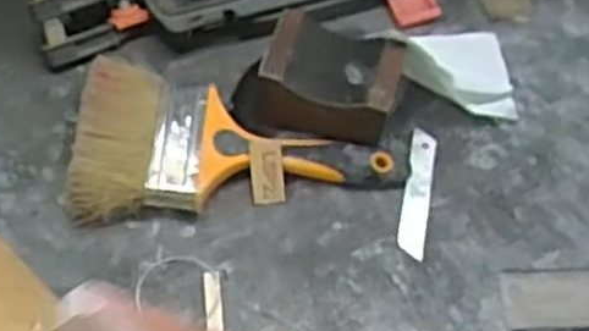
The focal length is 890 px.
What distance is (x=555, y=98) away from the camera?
69.3 centimetres

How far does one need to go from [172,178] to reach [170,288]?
0.239 feet

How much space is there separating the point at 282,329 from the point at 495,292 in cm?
14.6

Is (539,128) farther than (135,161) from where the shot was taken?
Yes

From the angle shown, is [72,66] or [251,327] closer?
[251,327]

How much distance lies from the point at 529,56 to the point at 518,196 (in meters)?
0.12

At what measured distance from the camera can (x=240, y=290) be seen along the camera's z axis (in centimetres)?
59.0

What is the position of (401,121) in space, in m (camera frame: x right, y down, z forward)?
(0.080, -0.033, 0.672)

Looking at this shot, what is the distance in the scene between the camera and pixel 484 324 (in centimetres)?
59.4

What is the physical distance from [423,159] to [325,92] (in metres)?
0.09

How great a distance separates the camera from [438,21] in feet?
2.36

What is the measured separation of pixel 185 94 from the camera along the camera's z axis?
0.63m

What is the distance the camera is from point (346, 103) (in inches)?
24.09

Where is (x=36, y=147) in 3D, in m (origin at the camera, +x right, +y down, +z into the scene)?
(-0.183, -0.013, 0.625)

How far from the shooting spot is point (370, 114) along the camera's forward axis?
0.60 metres

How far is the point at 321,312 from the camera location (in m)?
0.59

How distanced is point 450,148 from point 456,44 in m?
0.10

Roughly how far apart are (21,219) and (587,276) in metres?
0.39

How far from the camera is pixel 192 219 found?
0.61 metres

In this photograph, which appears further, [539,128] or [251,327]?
[539,128]

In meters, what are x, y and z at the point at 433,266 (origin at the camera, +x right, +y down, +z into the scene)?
(0.094, 0.069, 0.611)
